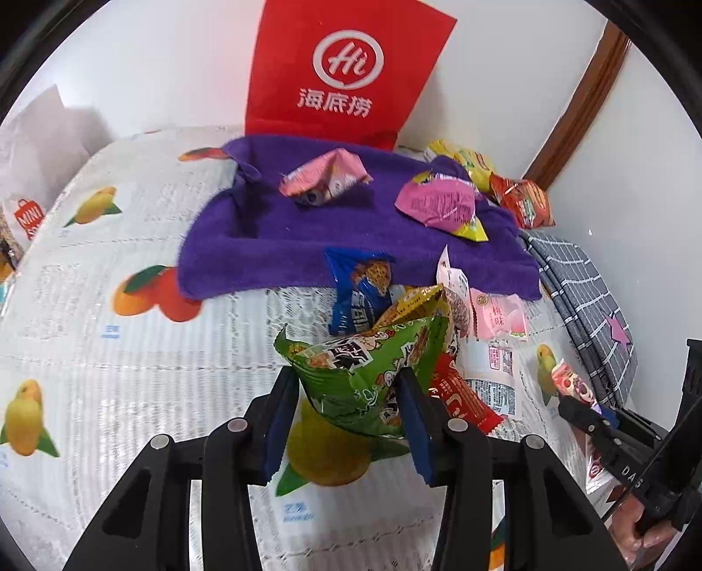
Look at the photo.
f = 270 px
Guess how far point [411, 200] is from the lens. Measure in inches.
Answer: 11.3 inches.
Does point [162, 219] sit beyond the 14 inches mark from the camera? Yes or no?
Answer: No.
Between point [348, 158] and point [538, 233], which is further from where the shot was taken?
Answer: Point [538, 233].
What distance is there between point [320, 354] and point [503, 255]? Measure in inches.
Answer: 11.6 inches.
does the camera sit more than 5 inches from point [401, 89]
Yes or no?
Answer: Yes.
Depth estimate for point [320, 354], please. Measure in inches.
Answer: 4.0 inches.
